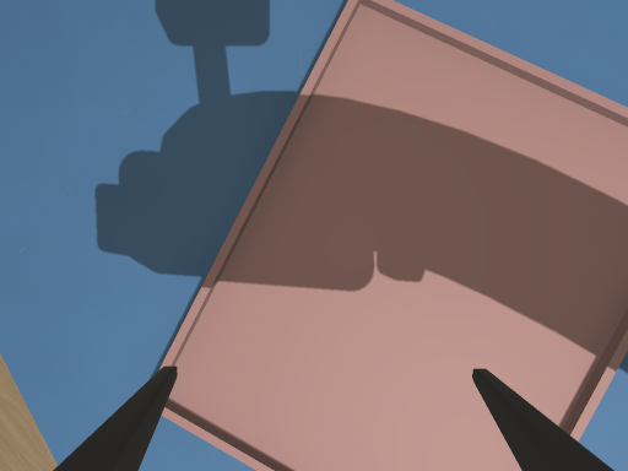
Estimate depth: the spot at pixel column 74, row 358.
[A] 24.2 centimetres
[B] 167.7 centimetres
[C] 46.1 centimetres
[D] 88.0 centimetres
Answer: A
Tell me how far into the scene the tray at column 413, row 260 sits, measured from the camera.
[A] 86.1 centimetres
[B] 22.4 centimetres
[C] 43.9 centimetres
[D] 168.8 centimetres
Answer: B
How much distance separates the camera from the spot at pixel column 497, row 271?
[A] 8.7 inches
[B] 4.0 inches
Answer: A
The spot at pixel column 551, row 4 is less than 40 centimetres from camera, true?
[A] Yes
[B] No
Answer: A
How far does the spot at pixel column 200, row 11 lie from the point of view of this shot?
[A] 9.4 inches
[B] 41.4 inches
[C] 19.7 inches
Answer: A
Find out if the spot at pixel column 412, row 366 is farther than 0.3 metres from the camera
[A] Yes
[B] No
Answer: B
